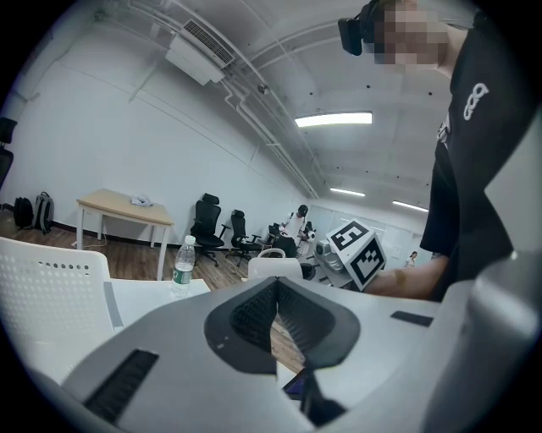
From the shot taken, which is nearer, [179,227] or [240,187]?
[179,227]

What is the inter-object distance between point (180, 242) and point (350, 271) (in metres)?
2.705

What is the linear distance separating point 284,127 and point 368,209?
14.342 ft

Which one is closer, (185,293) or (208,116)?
(185,293)

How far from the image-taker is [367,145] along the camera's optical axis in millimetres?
2577

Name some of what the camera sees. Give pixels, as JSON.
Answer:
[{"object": "clear plastic water bottle", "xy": [182, 265]}]

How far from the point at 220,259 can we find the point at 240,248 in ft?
1.565

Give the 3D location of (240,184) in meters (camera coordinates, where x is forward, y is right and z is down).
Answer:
(2.854, -0.750, -0.720)

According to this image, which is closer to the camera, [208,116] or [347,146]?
[208,116]

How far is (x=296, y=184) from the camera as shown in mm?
4734

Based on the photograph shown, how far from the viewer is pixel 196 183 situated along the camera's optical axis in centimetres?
208.4

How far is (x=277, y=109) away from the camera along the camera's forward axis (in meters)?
2.363

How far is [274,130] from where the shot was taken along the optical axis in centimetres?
294.5

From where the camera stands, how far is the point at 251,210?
328.2 centimetres

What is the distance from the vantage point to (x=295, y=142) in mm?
3337

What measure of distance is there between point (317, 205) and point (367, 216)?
7.139 feet

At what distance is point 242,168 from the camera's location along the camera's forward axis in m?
2.773

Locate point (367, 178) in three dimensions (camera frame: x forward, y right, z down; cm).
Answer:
(380.1, 334.2, -133.8)
